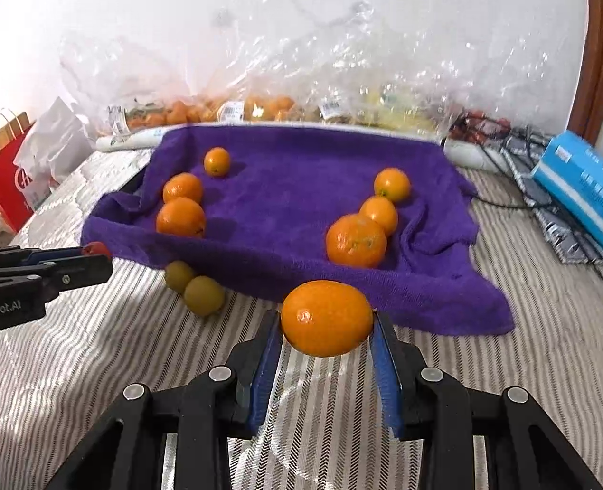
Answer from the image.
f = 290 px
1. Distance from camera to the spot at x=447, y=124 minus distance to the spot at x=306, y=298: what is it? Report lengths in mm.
Around 187 mm
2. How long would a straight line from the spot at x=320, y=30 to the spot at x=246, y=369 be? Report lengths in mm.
Around 465 mm
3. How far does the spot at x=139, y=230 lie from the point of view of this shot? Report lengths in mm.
Around 214 mm
